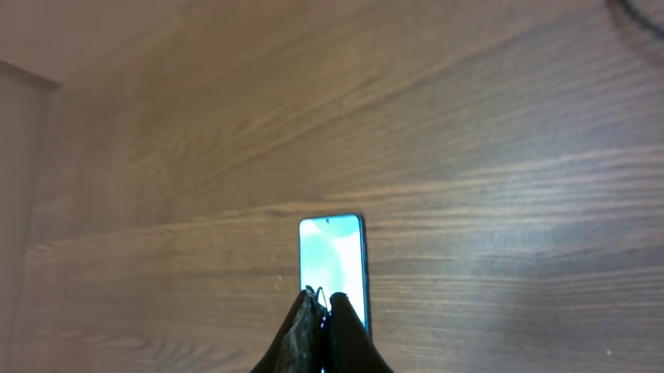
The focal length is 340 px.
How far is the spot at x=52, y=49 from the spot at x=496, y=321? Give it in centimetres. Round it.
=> 88 centimetres.
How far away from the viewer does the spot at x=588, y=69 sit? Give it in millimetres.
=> 262 millimetres.
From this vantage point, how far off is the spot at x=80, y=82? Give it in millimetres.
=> 744 millimetres.
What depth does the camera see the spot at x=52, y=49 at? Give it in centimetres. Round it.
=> 66 centimetres.
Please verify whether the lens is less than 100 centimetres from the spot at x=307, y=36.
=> Yes.
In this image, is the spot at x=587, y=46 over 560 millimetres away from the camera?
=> No.
